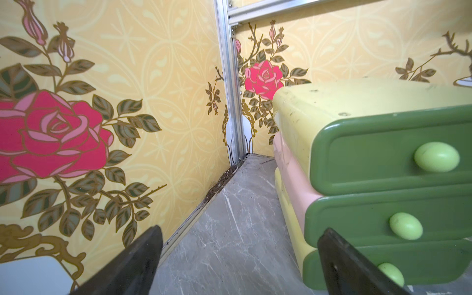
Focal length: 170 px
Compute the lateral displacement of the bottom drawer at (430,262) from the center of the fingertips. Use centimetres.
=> Right by 22.9 cm
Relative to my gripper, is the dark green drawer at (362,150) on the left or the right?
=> Right
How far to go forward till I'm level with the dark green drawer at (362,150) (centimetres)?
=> 6.2 cm
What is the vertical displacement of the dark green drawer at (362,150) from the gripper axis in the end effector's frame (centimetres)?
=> Up by 1.9 cm
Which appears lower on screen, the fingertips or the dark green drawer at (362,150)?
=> The fingertips
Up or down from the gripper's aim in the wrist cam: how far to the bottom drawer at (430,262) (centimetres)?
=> Down by 11.9 cm
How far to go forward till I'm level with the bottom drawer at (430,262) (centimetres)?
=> 5.2 cm
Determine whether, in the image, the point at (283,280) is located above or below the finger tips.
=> Below
